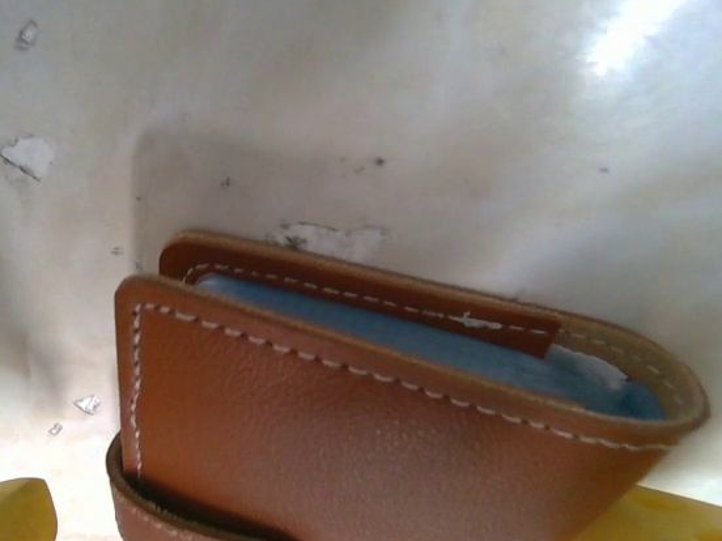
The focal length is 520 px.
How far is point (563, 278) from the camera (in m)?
0.069
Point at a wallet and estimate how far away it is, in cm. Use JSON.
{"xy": [351, 439], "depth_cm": 6.4}
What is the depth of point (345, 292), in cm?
7.1
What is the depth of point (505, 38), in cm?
5.2
